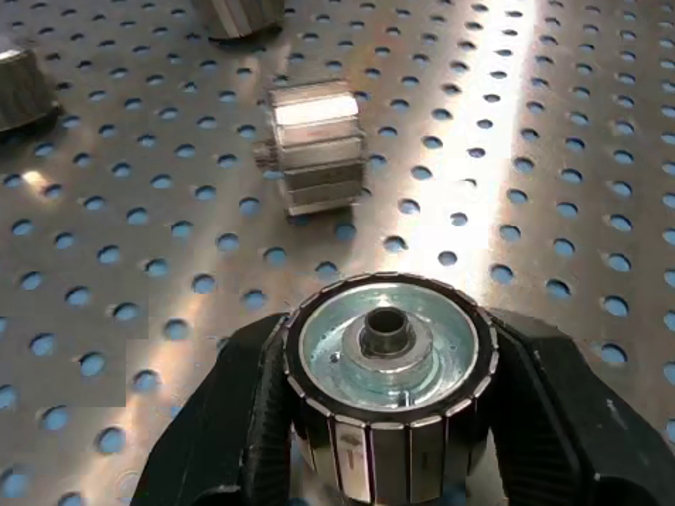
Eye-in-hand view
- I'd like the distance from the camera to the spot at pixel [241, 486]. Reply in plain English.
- The z-distance from the camera to the spot at pixel [241, 486] is 0.063 m.
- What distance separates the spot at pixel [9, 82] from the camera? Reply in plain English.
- As far as I can tell, the spot at pixel [9, 82] is 0.188 m from the camera.
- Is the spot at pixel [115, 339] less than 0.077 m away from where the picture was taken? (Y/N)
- N
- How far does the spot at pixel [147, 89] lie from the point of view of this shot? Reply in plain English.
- The scene depth at the spot at pixel [147, 89] is 0.210 m.
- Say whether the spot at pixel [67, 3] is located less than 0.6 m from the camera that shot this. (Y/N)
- Y
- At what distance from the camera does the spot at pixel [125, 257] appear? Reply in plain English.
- The spot at pixel [125, 257] is at a depth of 0.161 m.
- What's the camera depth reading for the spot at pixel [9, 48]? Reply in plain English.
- From the lens, the spot at pixel [9, 48] is about 0.187 m away.
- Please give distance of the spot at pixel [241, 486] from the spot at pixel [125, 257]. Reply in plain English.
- The segment joining the spot at pixel [241, 486] and the spot at pixel [125, 257] has a length of 0.113 m.
